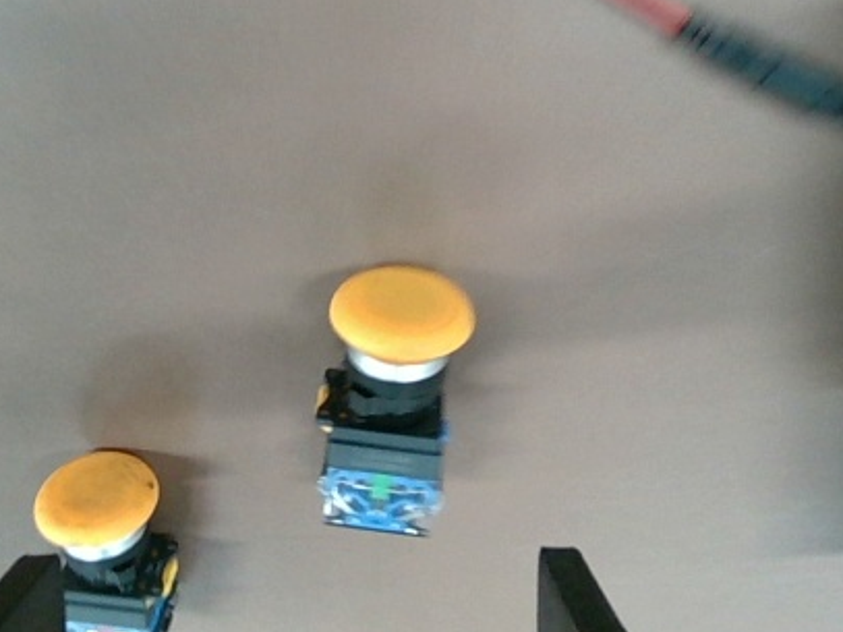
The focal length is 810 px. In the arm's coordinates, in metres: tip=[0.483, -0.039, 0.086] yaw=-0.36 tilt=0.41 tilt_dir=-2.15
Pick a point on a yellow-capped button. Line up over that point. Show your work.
Yellow-capped button: pixel (402, 313)
Where the gripper would land: (341, 373)
Offset right in the image ≈ 0.017 m
Offset up in the image ≈ 0.018 m
Image right, in the arm's axes = (cos(yaw), sin(yaw)) = (cos(-0.36), sin(-0.36)) = (0.936, -0.352)
Image up, in the arm's axes = (-sin(yaw), cos(yaw)) = (0.352, 0.936)
Move = offset right × image right + offset up × image up = 0.017 × (0.936, -0.352) + 0.018 × (0.352, 0.936) = (0.022, 0.011) m
Goal = tip + move = (0.483, -0.039) + (0.022, 0.011) = (0.505, -0.028) m
Distance to move = √(0.022² + 0.011²) = 0.025 m
Lined up before moving (within 0.02 m)? 0.025 ≥ 0.02, so no
